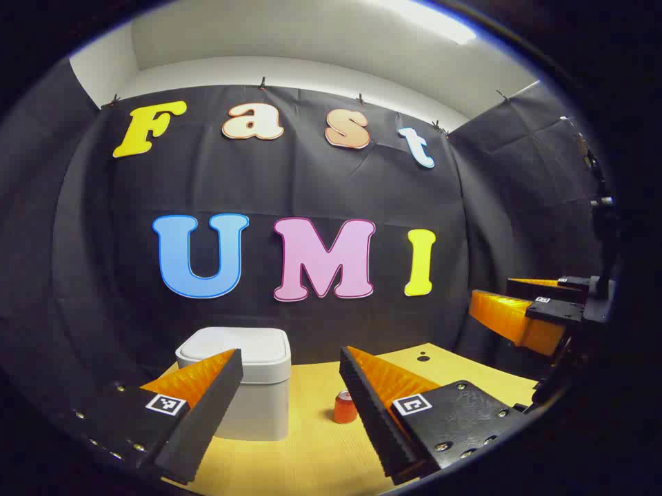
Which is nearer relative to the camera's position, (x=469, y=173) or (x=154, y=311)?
(x=154, y=311)

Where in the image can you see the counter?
(318,448)

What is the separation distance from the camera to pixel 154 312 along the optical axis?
561 mm

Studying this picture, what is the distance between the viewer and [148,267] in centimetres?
55.8

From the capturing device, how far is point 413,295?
848 mm

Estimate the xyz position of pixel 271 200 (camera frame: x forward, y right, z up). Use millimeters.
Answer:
(712, -198, 184)

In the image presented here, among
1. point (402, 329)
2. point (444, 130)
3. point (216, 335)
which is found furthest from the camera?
point (444, 130)

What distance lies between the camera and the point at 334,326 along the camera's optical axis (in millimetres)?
765

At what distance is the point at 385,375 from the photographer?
105 millimetres

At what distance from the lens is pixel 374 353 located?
825 mm

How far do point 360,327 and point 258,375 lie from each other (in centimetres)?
57.3

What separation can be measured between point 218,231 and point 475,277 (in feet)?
3.743

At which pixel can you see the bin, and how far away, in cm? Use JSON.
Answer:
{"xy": [249, 386], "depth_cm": 27.2}

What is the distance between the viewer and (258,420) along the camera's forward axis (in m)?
0.271

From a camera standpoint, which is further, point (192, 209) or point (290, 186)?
point (290, 186)

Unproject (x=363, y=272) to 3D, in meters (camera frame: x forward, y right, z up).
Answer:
(0.783, 0.117, -0.098)

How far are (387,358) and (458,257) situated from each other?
1.971 feet

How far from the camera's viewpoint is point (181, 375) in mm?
85

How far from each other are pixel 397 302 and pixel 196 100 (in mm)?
1307
